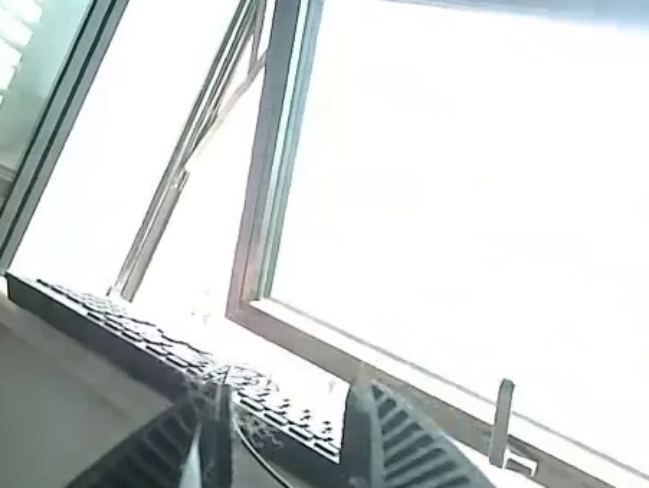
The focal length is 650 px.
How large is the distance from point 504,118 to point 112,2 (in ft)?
1.49

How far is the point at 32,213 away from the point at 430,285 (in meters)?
0.45

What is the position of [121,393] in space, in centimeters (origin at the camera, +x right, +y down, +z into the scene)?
(-16.3, 12.0, 50.9)

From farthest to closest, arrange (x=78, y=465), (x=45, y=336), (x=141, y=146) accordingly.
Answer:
(x=141, y=146) > (x=45, y=336) > (x=78, y=465)

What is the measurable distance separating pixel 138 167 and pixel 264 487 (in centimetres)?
49.7

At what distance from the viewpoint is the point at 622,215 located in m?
0.64

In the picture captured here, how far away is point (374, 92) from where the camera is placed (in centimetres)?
79.9

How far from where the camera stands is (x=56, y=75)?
0.72 meters

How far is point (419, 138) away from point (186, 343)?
36.0 cm

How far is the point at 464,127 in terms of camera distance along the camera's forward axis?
0.74m

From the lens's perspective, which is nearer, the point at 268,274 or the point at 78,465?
the point at 78,465

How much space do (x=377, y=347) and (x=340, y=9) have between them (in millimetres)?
433

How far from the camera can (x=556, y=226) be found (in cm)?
66.9

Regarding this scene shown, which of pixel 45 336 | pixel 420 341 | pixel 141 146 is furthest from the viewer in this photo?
pixel 141 146

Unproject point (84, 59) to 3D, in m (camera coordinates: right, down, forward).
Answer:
(-0.271, -0.208, 0.731)

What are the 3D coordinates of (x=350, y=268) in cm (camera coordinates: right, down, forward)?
(3.1, 2.9, 76.9)

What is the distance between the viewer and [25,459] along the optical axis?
0.55 meters

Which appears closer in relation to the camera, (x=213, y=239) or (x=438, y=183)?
(x=438, y=183)

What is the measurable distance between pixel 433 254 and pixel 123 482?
65.0 centimetres

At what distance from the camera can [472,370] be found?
0.68 m

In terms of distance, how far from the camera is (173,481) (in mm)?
95

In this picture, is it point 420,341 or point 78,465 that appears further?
point 420,341

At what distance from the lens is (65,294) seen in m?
0.61
